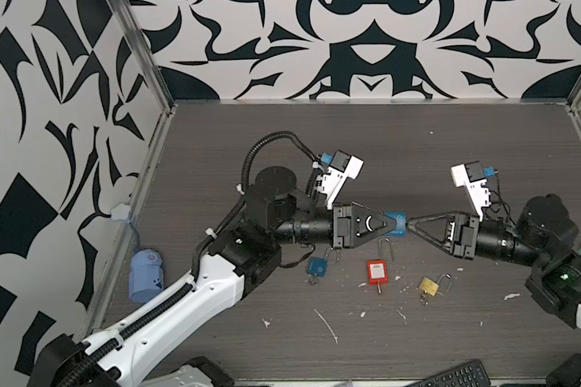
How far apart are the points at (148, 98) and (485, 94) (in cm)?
96.6
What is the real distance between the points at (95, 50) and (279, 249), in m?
0.682
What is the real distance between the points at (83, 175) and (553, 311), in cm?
91.8
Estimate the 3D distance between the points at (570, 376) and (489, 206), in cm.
28.9
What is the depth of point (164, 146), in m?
1.189
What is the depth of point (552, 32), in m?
1.123
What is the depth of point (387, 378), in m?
0.789
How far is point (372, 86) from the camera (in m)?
1.256
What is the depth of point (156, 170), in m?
1.139
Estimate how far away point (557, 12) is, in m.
1.077
